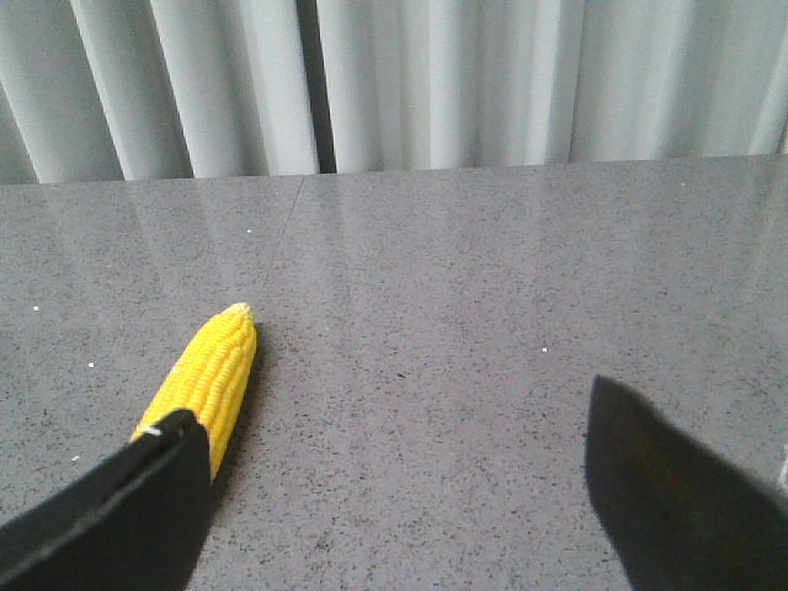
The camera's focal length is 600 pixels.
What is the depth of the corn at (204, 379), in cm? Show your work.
Actual size: about 4.5 cm
Endpoints: (175, 366), (241, 396)
Size in the image = sqrt((241 - 175)^2 + (396 - 366)^2) = 72 px
Depth = focal length * actual size / size in the image = 600 * 4.5 / 72 = 37.5 cm
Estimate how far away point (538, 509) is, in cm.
33.4
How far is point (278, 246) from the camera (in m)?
0.594
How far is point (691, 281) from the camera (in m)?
0.505
